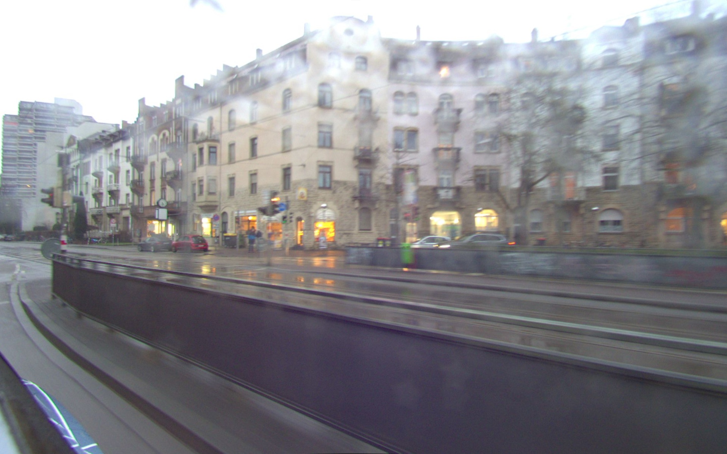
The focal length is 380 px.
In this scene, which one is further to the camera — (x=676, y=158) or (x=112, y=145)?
(x=112, y=145)

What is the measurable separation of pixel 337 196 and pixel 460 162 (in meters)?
11.8

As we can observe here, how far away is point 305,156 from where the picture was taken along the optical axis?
3187cm

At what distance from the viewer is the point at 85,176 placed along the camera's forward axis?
232ft

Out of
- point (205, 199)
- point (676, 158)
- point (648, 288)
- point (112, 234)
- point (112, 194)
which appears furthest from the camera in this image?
point (112, 194)

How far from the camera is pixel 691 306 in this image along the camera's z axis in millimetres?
7172

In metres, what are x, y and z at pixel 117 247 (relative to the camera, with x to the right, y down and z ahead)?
(-28.77, 2.59, 45.25)

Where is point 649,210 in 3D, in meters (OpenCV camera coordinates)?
(24.27, -1.26, 31.42)

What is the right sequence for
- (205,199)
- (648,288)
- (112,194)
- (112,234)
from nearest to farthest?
(648,288) < (205,199) < (112,234) < (112,194)

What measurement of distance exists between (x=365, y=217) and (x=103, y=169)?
53409 millimetres

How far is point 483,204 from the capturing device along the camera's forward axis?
113 feet

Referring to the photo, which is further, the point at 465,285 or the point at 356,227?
the point at 356,227

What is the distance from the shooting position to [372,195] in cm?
3345

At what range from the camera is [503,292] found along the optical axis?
30.3 feet

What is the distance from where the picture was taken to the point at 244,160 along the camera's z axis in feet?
124

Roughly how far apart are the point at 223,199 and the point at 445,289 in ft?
113

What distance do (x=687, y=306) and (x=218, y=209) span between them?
3961 cm

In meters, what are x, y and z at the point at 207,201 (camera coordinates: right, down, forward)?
(-16.05, -2.48, 40.34)

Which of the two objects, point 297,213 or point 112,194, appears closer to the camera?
point 297,213

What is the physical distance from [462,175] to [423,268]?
23552mm

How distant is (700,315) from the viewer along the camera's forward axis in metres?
6.75

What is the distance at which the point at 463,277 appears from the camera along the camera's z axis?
11.2 meters

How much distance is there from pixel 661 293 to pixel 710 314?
1.39 m
